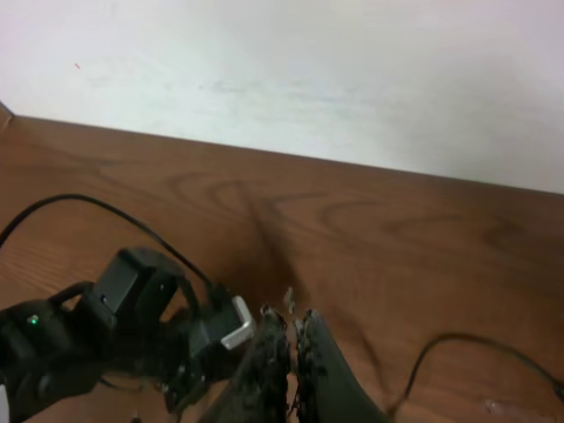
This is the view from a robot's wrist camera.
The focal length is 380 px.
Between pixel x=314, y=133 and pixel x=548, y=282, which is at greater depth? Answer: pixel x=314, y=133
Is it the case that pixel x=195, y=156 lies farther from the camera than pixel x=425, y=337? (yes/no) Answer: Yes
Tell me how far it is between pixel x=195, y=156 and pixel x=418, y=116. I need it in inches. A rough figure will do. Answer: 16
